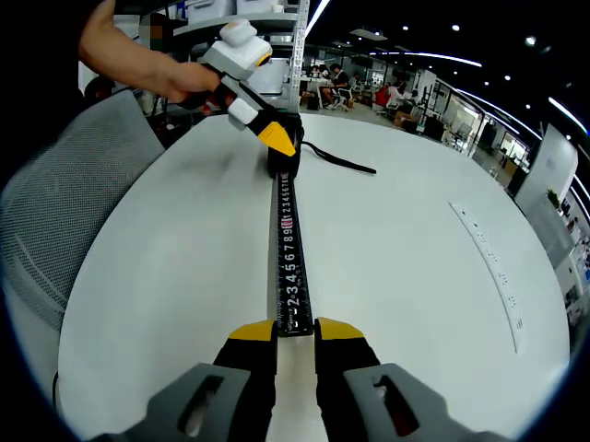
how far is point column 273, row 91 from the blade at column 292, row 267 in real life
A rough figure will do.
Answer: 49 inches
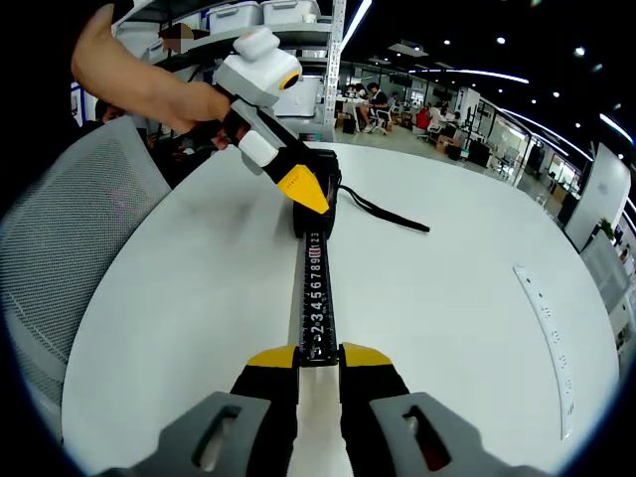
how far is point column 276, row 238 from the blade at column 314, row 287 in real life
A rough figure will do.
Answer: 4 inches
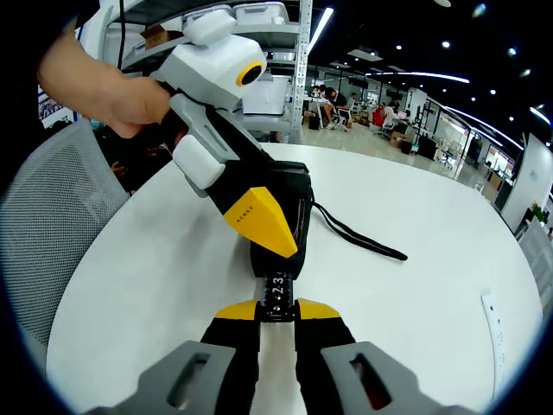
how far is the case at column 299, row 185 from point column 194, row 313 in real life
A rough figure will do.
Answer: 5 inches
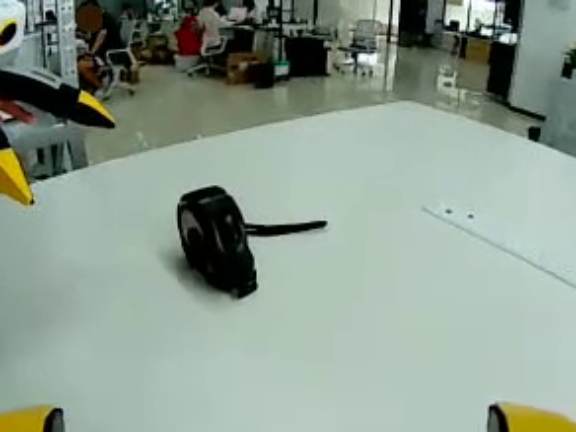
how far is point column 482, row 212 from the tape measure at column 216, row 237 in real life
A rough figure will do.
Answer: 16 inches
